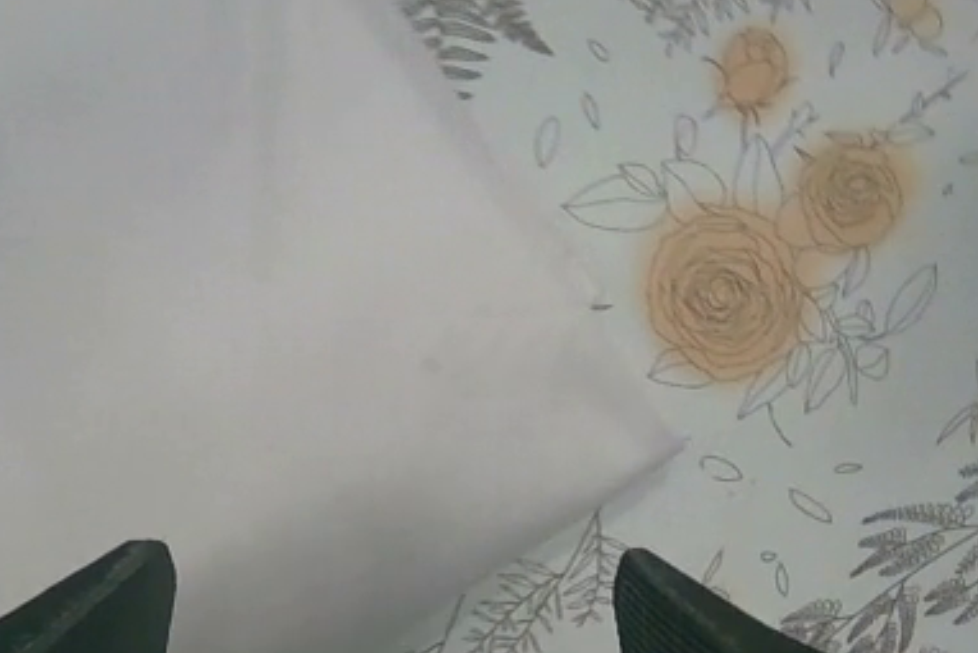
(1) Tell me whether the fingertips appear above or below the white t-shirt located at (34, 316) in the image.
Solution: below
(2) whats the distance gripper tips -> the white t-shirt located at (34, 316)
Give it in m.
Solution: 0.112
